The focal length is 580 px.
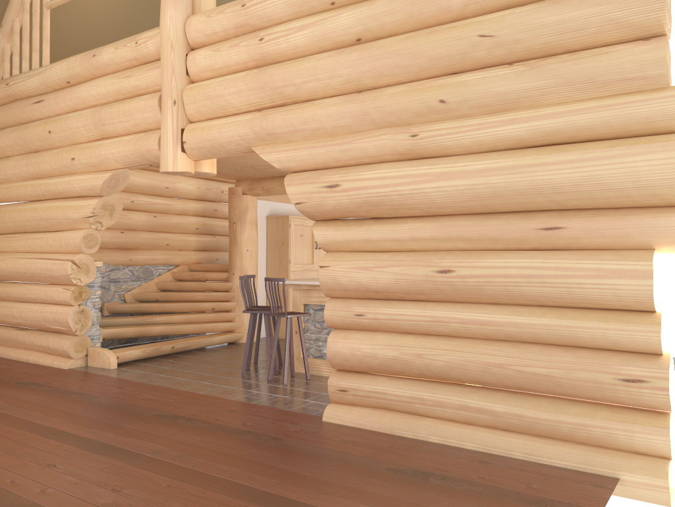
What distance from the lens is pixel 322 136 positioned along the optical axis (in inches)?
232

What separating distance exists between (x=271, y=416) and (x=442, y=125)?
3216 mm

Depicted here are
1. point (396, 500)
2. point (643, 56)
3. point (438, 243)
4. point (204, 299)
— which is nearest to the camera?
point (396, 500)

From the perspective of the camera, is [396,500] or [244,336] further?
[244,336]

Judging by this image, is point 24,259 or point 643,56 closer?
point 643,56

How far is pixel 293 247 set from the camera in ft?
37.5

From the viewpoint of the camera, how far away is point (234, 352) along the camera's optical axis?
976 cm

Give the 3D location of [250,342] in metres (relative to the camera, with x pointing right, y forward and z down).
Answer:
(-1.21, 8.15, 1.25)

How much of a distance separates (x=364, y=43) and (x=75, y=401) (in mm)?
4841

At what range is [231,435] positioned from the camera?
515 cm

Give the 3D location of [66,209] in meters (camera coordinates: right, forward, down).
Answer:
(-3.91, 8.45, -0.63)

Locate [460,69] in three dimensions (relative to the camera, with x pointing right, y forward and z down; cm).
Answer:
(108, 512, -161)

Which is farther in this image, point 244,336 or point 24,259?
point 244,336

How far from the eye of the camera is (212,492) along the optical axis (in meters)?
3.90

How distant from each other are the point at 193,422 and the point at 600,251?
391 cm

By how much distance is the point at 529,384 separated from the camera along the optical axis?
4617 mm

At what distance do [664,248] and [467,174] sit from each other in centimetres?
157

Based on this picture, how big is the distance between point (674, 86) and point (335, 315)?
3.36 m

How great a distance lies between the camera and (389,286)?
531 cm

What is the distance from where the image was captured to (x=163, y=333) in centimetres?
970

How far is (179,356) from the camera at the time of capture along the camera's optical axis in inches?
366

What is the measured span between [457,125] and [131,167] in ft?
15.2

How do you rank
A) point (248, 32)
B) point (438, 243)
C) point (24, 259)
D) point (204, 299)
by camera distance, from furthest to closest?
point (204, 299) → point (24, 259) → point (248, 32) → point (438, 243)
